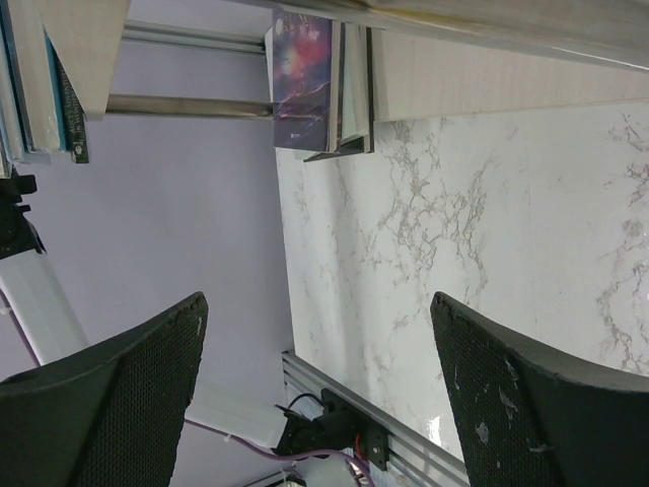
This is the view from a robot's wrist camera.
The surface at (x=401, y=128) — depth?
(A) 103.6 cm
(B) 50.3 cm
B
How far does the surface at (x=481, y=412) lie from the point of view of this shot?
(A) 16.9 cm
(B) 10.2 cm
B
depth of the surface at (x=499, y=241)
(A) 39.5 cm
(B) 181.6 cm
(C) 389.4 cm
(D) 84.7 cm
A
